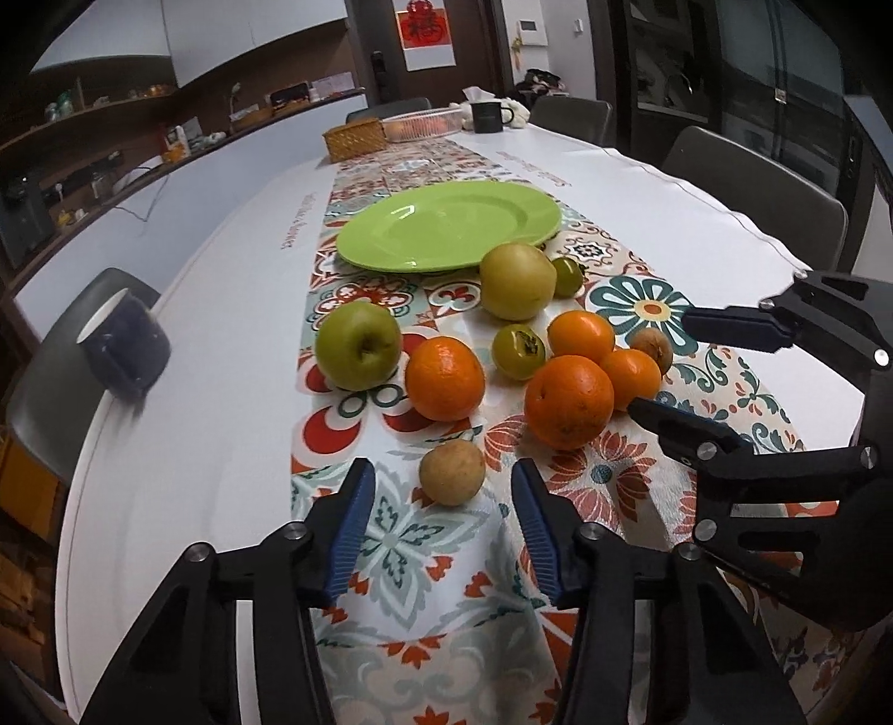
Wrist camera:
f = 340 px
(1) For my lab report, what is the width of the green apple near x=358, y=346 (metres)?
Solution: Around 0.05 m, I'd say.
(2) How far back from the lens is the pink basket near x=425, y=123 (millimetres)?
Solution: The camera is 752 mm from the pink basket near x=425, y=123.
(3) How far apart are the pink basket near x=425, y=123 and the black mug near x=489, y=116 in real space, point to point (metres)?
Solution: Roughly 0.18 m in a straight line.
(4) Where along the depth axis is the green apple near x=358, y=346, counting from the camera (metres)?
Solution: Roughly 0.17 m.
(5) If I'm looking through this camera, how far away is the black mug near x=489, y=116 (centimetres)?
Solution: About 73 cm from the camera.
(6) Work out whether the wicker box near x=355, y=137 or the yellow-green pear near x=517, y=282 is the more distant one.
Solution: The wicker box is farther.
